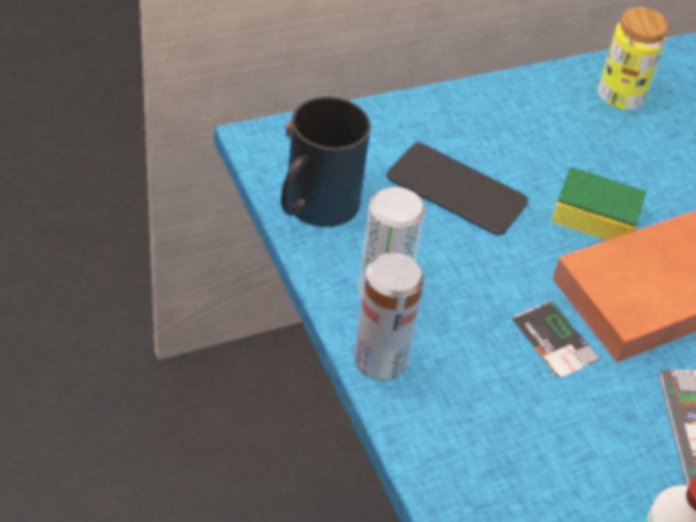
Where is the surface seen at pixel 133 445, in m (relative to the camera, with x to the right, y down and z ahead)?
(-0.336, 0.290, 1.989)

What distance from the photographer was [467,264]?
1.32m

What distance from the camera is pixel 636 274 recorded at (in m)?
1.28

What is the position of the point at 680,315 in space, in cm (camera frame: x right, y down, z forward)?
(34.0, 5.6, 125.2)

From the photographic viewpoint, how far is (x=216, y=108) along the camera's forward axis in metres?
1.74

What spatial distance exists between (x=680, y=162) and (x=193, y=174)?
71.3 cm

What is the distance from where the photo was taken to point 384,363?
1.18 m

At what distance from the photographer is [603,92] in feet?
4.97

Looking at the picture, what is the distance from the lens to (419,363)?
1228 millimetres

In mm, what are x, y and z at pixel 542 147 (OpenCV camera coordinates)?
(229, -134, 1459)

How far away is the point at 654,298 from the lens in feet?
4.15

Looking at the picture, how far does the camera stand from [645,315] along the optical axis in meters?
1.25

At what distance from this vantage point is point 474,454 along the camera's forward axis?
1.16 metres
